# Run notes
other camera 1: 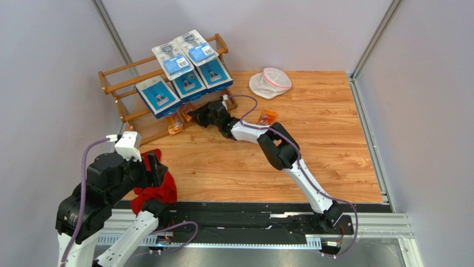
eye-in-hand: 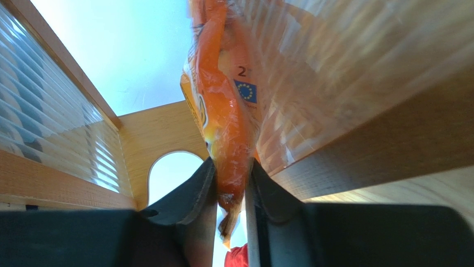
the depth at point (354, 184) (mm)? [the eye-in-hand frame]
98 mm

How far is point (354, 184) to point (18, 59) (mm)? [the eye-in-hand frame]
201 mm

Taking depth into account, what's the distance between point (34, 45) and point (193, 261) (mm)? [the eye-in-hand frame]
207 mm

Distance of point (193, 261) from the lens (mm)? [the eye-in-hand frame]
69 mm

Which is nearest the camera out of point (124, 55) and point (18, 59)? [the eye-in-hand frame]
Point (18, 59)

